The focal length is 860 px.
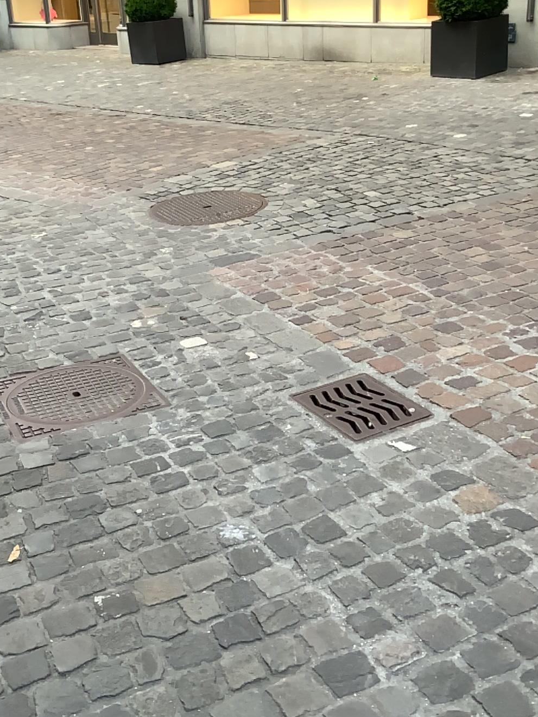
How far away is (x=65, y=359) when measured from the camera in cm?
326

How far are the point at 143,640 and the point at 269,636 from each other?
10.6 inches

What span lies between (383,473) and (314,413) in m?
0.43

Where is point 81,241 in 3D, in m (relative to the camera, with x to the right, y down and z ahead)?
(-1.02, -0.64, 4.70)

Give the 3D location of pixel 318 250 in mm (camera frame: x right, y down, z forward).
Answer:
(249, -552, 4378)

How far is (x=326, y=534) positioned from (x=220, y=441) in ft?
1.91

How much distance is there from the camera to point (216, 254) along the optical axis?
4410mm

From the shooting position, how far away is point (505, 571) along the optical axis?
201 centimetres

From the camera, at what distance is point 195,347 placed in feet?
10.9

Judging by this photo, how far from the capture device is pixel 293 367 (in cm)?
313

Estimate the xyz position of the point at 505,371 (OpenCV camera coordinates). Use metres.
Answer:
(0.81, 0.05, 2.97)

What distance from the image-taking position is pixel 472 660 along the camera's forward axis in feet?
5.78

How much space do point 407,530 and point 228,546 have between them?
1.48ft

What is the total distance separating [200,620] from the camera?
1915mm

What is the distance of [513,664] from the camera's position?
5.72 ft

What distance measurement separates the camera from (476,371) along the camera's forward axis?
118 inches

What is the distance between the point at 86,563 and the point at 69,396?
944mm
